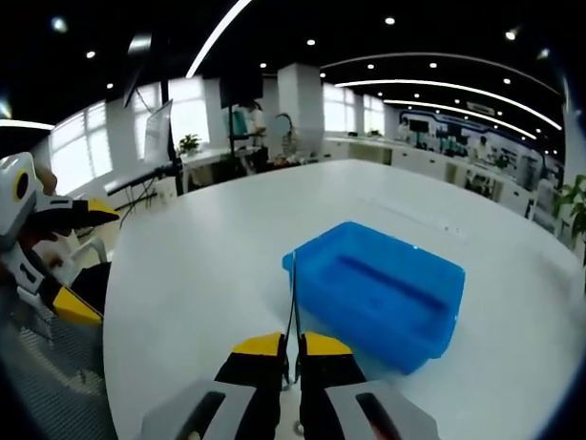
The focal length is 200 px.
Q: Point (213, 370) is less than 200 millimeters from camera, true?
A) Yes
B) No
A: A
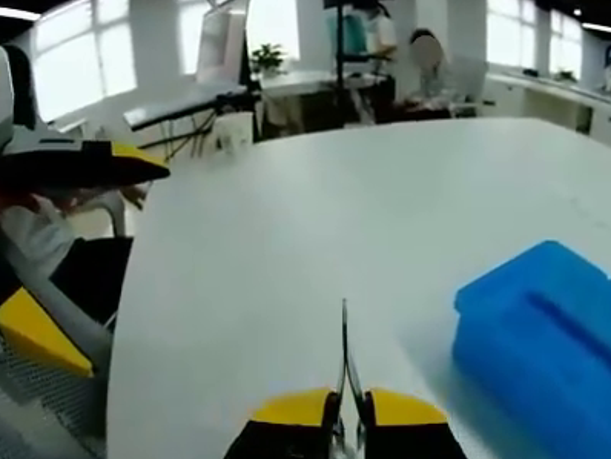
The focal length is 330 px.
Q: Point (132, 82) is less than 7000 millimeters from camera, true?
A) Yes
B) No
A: A
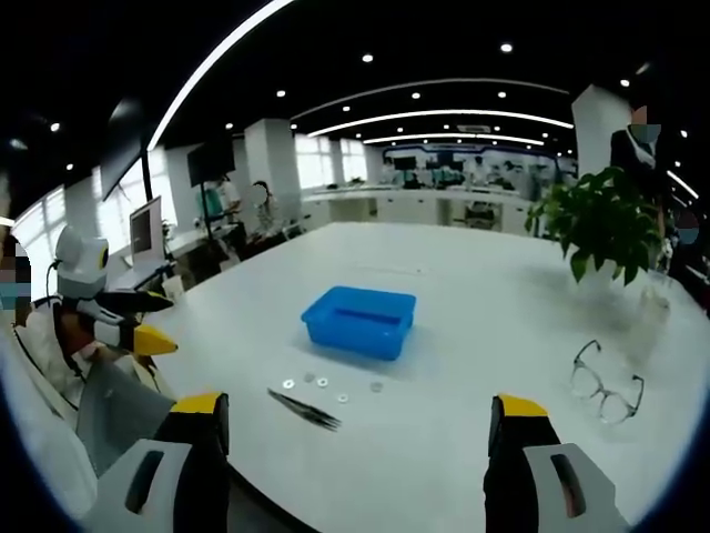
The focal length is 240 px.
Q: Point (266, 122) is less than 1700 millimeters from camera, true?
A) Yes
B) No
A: B
